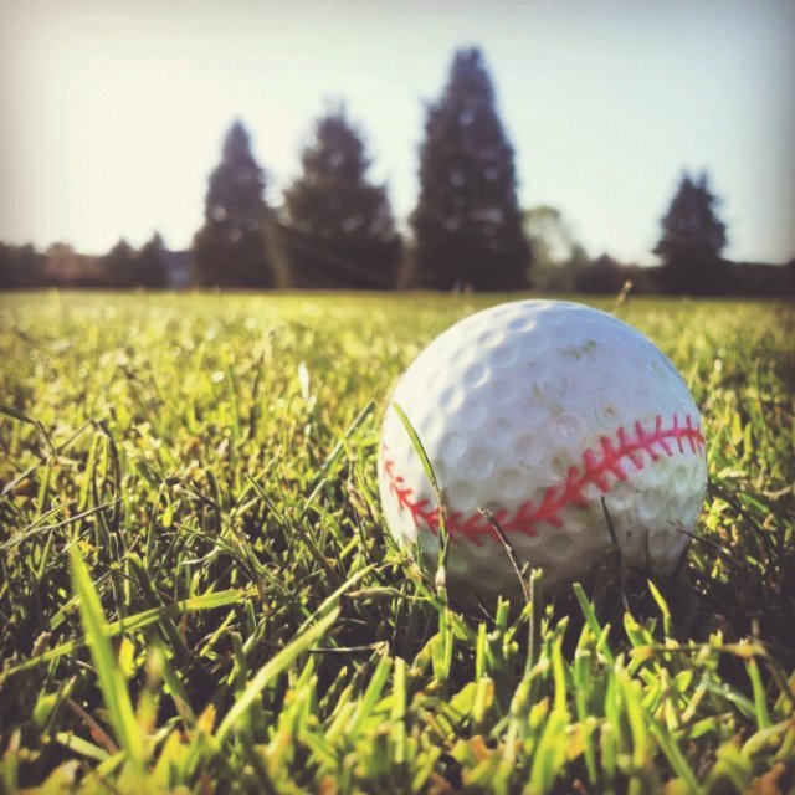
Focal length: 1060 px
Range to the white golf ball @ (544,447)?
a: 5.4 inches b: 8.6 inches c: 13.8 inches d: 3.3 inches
a
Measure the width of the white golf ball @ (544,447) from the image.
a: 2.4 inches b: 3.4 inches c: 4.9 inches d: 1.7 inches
d
